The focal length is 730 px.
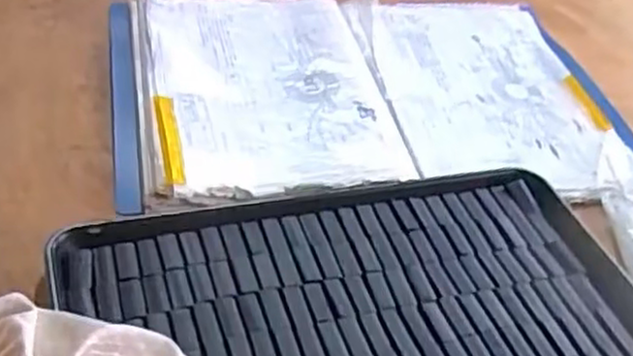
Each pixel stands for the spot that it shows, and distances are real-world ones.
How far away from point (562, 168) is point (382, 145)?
0.169 m

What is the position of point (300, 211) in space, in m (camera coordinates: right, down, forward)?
(-0.012, 0.025, 0.547)

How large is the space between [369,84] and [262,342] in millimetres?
304

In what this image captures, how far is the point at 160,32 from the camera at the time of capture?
0.695 meters

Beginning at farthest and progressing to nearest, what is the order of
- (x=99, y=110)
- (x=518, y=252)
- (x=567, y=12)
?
(x=567, y=12) > (x=99, y=110) > (x=518, y=252)

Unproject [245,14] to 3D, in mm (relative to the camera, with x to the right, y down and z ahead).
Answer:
(-74, -172, 756)

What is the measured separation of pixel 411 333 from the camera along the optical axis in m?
0.482

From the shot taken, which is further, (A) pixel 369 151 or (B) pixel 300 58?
(B) pixel 300 58

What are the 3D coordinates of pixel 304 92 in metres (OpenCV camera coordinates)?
(-0.011, -0.078, 0.663)

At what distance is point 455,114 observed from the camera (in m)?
0.697

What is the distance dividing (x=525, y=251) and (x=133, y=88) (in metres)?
0.355

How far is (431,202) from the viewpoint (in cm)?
57.8

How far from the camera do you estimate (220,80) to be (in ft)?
2.172

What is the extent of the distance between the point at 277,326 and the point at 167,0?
410mm

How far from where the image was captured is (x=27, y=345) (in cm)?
32.0

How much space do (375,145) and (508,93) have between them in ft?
0.650

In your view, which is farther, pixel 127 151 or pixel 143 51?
pixel 143 51

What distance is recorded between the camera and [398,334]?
18.89 inches

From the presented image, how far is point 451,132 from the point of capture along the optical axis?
26.59 inches

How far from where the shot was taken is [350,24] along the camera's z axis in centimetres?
79.7

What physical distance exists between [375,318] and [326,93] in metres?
0.247

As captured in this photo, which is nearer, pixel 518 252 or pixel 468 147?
pixel 518 252

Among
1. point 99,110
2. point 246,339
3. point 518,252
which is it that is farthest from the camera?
point 99,110
